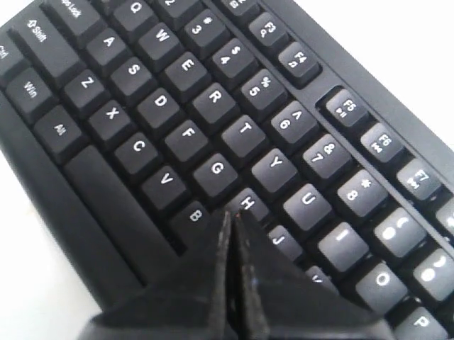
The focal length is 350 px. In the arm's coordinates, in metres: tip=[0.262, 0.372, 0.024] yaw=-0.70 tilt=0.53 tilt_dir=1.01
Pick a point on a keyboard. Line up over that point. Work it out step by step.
Keyboard: pixel (164, 106)
Where the gripper would land: (233, 249)
Error right in the picture ≈ -0.030 m
Error up in the picture ≈ 0.059 m
Picture right, in the arm's axes = (cos(yaw), sin(yaw)) = (cos(-0.70), sin(-0.70)) = (0.765, -0.644)
Picture up, in the arm's axes = (-sin(yaw), cos(yaw)) = (0.644, 0.765)
Move = error right × picture right + error up × picture up = -0.030 × (0.765, -0.644) + 0.059 × (0.644, 0.765) = (0.015, 0.064) m
Target = tip + move = (0.262, 0.372) + (0.015, 0.064) = (0.277, 0.436) m
Distance to move = √(0.015² + 0.064²) = 0.066 m
Already lined up (within 0.02 m)? 0.066 ≥ 0.02, so no
